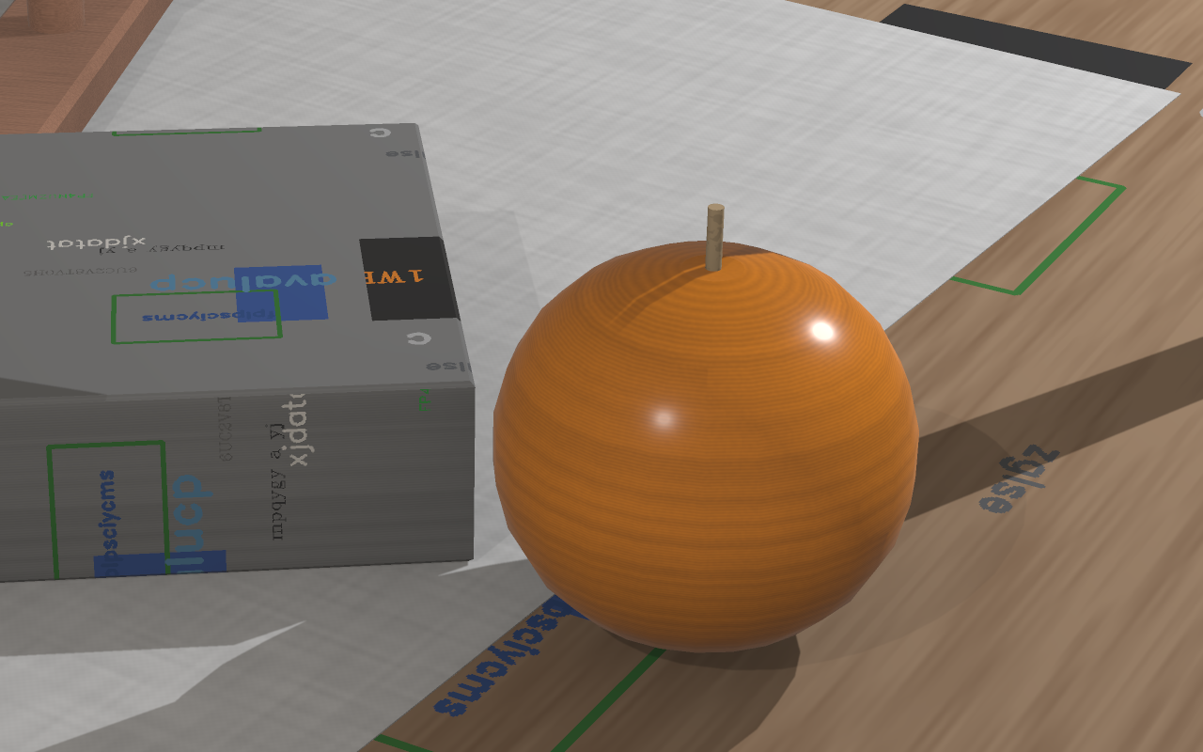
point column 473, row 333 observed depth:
59.4 cm
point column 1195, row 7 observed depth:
76.2 cm
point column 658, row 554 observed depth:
46.4 cm
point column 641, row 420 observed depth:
46.1 cm
